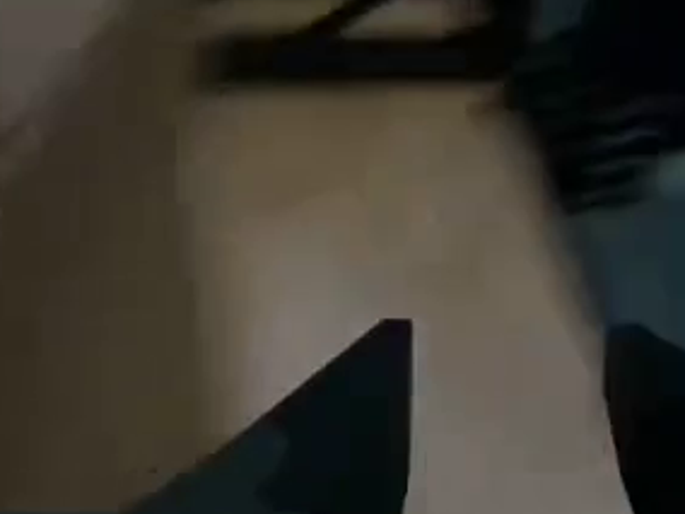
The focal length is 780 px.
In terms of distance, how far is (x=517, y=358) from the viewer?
600 mm

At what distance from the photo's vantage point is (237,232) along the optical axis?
0.674m

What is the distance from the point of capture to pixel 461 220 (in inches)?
27.51

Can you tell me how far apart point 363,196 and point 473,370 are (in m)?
0.203

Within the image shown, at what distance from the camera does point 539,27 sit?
0.852 meters

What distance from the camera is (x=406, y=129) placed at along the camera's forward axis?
78.3cm

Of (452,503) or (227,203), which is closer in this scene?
(452,503)

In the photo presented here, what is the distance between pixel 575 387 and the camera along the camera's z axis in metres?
0.585

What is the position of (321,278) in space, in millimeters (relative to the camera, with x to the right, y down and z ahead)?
(-15, 17, 646)

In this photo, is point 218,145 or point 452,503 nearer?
point 452,503

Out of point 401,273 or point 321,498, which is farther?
point 401,273

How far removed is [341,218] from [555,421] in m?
0.254

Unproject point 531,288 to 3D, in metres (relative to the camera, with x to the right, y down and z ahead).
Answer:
(0.161, 0.026, 0.649)

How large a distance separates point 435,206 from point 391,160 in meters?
0.072

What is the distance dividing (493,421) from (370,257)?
6.97 inches

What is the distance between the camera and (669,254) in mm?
1723

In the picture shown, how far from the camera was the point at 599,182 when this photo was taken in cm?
93.1

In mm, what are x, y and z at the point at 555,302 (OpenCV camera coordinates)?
(179, 38, 640)

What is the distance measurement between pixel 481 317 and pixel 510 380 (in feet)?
0.203

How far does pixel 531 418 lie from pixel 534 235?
18.9cm

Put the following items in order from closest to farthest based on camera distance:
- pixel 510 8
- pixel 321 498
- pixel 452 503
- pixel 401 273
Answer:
pixel 321 498
pixel 452 503
pixel 401 273
pixel 510 8

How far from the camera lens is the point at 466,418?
564mm

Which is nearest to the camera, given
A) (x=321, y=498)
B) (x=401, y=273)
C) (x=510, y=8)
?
(x=321, y=498)
